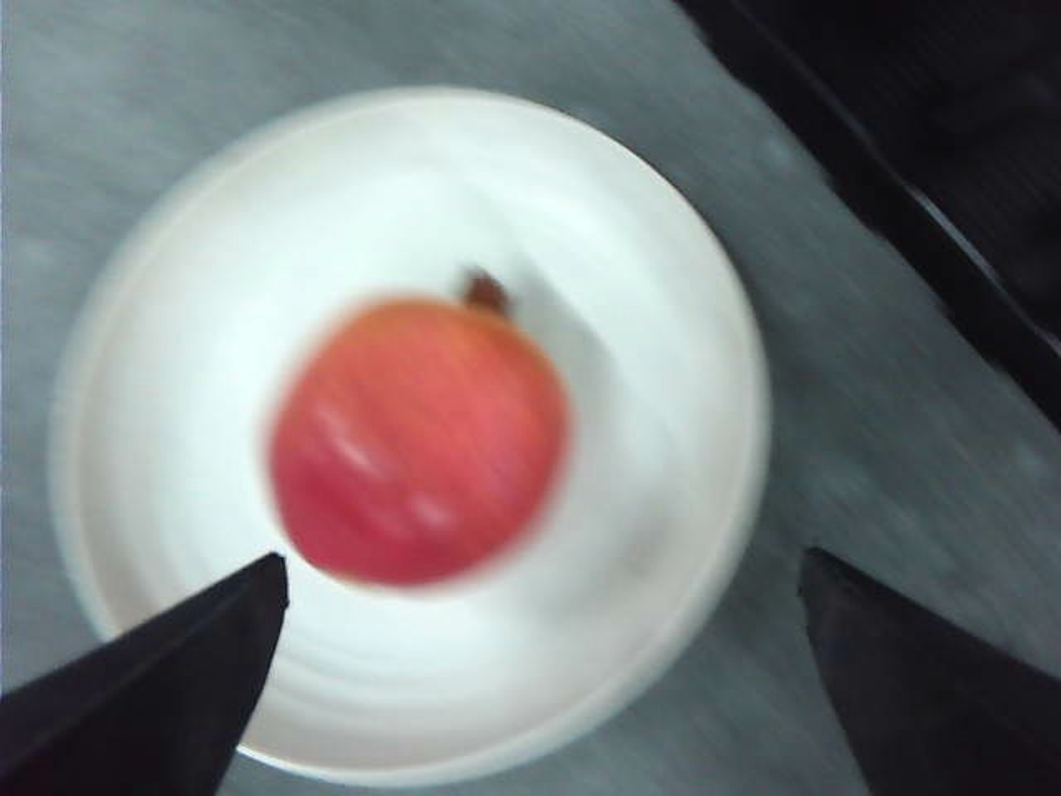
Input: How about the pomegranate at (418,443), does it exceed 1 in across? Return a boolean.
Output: True
